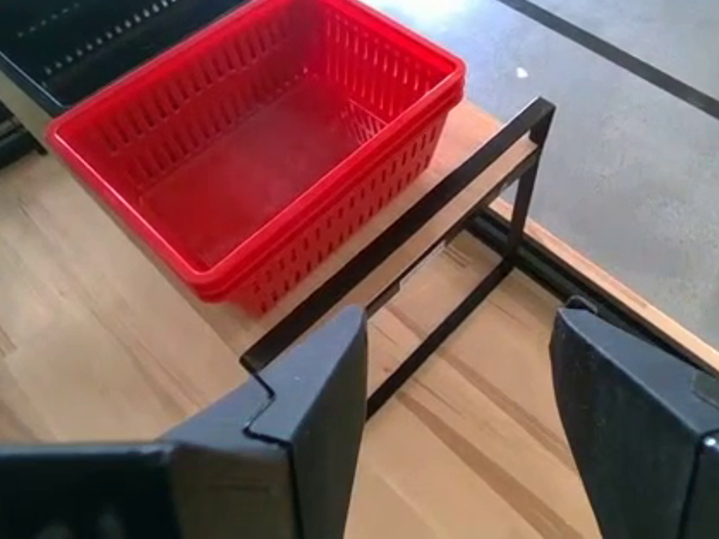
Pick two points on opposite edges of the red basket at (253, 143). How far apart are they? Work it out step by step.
Actual span ~ 12.3 cm
Opposite edges: (194, 35), (362, 223)
Apparent span = sqrt((362 - 194)**2 + (223 - 35)**2) = 252 px
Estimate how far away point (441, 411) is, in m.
0.39
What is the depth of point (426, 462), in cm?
36.9
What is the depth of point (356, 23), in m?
0.29
